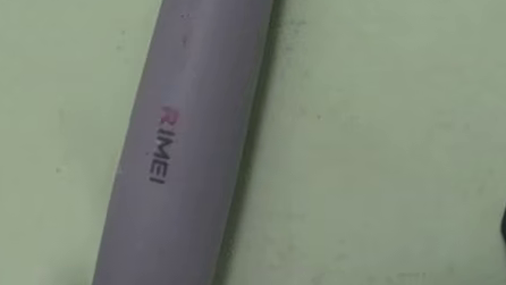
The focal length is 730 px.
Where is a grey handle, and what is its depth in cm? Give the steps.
Pixel: (171, 195)
Endpoints: (129, 122), (243, 148)
Size in pixels = sqrt((243 - 129)**2 + (148 - 122)**2) = 117 px
True size ~ 2.1 cm
Depth = focal length * true size / size in pixels = 730 * 2.1 / 117 = 13.1 cm
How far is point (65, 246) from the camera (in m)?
0.170
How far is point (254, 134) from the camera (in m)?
0.144
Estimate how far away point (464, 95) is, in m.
0.125
